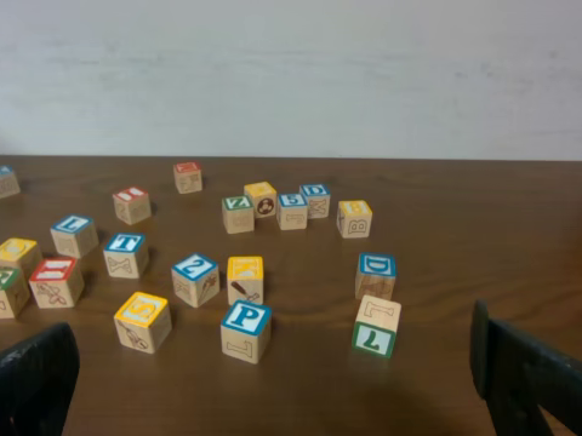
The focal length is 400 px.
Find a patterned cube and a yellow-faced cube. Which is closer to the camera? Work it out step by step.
Patterned cube: pixel (194, 273), depth ~ 33.3 cm
Yellow-faced cube: pixel (353, 217), depth ~ 42.5 cm
Compare the depths: 33.3 < 42.5
Closer: patterned cube
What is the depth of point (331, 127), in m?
0.607
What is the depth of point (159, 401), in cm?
26.7
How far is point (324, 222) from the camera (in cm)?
46.5
